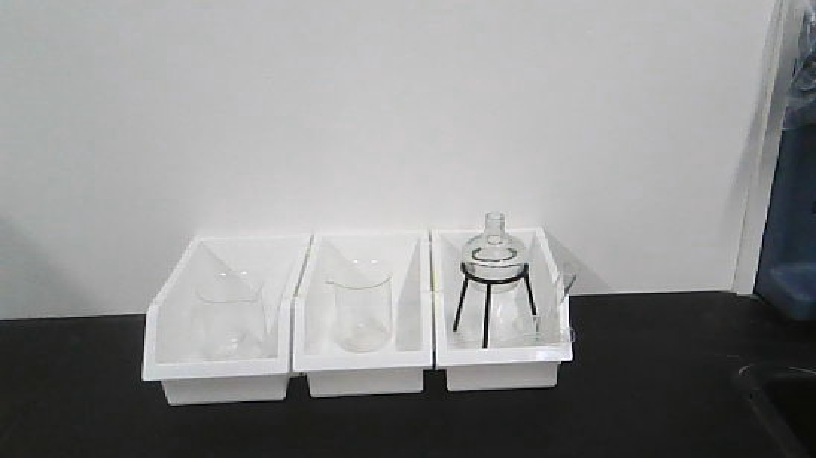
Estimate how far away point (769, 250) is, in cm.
102.8
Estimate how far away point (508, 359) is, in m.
0.825
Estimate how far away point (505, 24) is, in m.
0.901
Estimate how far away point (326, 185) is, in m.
0.962
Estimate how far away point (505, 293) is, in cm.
103.5
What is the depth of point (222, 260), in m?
0.987
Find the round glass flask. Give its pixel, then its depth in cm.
(495, 263), 87.5 cm
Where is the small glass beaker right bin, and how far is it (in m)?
(553, 318), 0.840 m
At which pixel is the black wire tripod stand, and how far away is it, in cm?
(489, 283), 87.1 cm
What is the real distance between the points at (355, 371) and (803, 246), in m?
0.652
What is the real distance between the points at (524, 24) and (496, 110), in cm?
11.2
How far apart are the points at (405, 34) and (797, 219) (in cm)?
59.0
